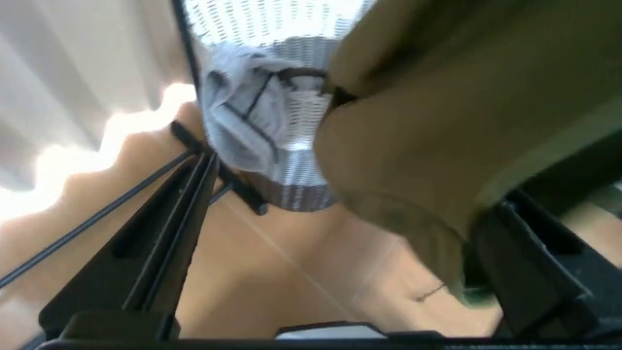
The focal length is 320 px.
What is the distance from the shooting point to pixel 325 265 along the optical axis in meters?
0.820

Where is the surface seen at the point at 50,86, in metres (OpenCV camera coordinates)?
(-0.553, -0.182, 0.679)

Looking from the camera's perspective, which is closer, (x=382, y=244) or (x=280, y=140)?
(x=280, y=140)

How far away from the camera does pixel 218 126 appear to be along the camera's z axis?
48.7 cm

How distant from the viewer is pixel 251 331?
718mm

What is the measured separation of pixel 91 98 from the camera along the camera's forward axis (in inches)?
30.88

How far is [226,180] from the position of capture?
0.871 m

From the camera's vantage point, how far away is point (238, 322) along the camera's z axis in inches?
28.58

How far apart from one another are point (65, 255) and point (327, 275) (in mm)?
630

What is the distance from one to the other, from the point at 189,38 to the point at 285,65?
201 mm

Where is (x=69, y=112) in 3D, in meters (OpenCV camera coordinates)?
(-0.564, -0.139, 0.748)

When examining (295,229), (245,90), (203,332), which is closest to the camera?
(245,90)

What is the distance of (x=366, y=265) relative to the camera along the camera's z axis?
83.4cm

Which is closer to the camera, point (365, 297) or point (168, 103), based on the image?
point (365, 297)

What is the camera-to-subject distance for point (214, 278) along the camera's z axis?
76.5cm

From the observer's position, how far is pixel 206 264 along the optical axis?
2.553 feet

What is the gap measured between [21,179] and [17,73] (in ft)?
0.954

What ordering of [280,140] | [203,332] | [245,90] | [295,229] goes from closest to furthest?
[245,90] < [280,140] < [203,332] < [295,229]

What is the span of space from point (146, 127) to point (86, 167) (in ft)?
0.620

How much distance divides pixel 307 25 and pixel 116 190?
0.645 meters

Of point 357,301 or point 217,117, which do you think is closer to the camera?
point 217,117

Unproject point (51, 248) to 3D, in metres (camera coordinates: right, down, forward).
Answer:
(-0.604, 0.182, 0.744)

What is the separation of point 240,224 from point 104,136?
0.451 m
